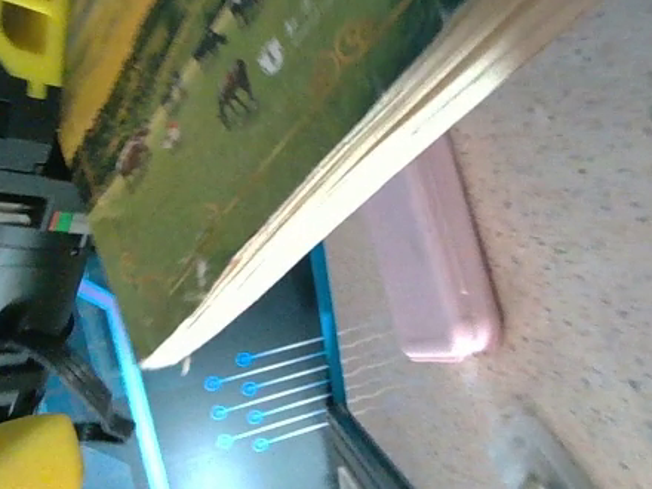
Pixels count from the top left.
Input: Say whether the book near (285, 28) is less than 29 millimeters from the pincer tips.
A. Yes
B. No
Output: B.
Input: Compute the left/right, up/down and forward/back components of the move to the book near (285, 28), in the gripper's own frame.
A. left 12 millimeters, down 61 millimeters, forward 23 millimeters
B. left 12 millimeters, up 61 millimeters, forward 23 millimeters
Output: B.
